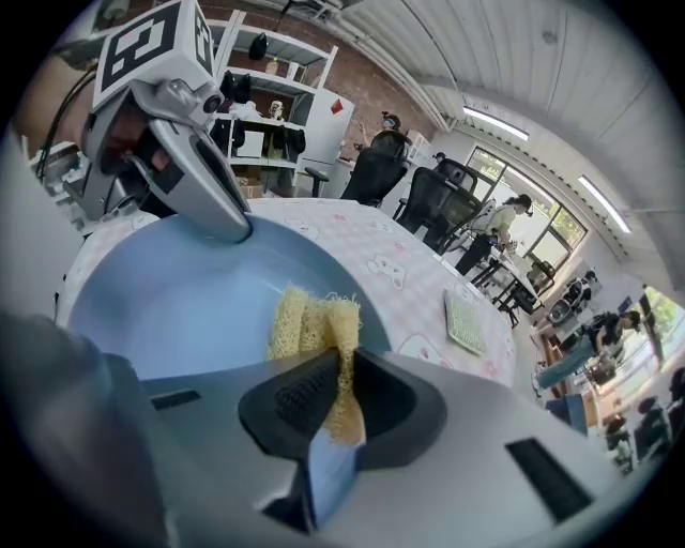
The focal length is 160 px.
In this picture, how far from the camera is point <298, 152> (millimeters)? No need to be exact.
1435 millimetres.
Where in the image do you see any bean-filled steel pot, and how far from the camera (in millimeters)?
No bean-filled steel pot in view, so I can't say.
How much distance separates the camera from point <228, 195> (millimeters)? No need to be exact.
96 millimetres.
